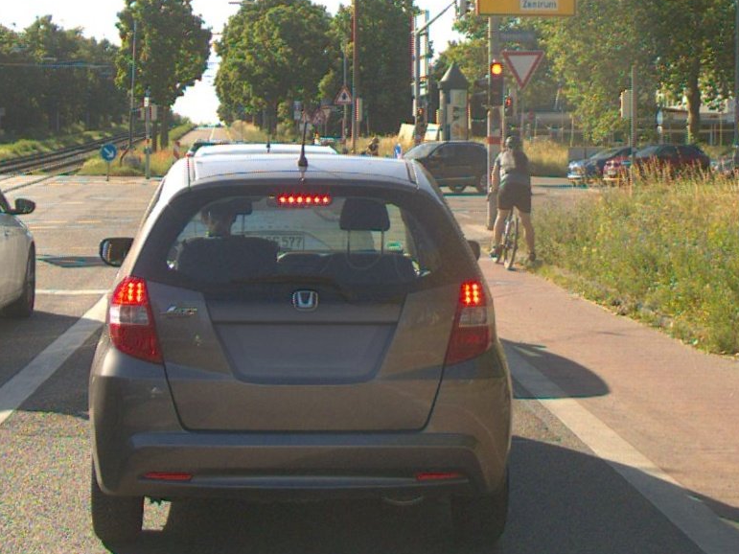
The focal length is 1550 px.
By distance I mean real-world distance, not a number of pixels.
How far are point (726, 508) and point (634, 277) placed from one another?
8.94 m

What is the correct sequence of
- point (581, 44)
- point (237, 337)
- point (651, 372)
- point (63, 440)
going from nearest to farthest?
point (237, 337), point (63, 440), point (651, 372), point (581, 44)

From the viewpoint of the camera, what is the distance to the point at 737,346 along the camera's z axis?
1275 cm

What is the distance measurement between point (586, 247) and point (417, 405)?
44.0 feet

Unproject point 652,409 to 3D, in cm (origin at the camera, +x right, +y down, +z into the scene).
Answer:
(175, 78, 973)

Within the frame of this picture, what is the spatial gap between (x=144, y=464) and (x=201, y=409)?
0.29 metres

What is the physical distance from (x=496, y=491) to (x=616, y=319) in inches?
361

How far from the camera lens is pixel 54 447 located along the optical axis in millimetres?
8153

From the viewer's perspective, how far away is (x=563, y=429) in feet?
29.4

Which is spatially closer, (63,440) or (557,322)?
(63,440)

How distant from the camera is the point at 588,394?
34.0 feet

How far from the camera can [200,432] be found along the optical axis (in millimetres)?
5778

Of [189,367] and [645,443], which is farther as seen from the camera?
[645,443]

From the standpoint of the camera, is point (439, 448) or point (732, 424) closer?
point (439, 448)

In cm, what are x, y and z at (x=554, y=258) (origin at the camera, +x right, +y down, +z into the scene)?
(241, -24, 2031)

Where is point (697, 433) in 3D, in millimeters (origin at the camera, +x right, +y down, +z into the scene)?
(1834, 829, 8817)

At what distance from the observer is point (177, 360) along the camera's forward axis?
5.78 meters

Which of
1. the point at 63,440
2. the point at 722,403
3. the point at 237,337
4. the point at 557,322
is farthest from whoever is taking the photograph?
the point at 557,322

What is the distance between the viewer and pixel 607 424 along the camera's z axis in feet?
30.0

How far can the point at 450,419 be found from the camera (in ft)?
19.0

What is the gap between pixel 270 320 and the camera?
5761 mm

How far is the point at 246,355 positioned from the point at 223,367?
0.10 meters

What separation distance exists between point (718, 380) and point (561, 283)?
24.0 ft
